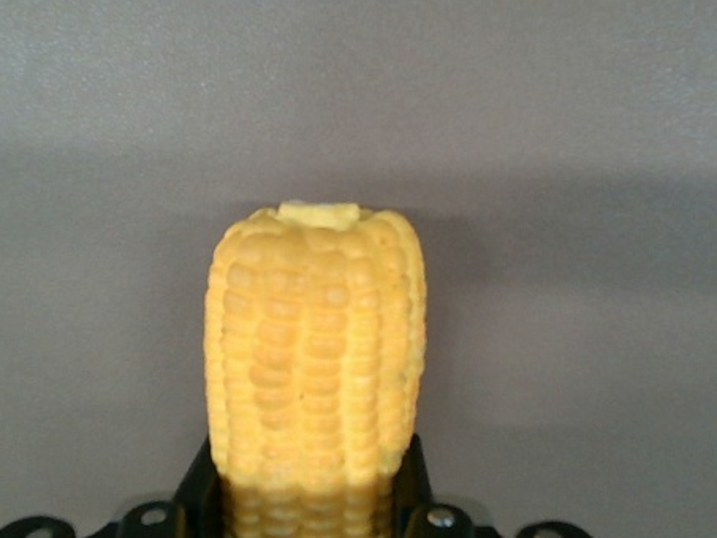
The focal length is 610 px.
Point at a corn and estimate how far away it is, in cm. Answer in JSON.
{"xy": [315, 299], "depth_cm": 11.9}
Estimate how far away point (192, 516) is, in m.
0.122
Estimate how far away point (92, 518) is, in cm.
17.7
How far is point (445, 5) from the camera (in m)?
0.149
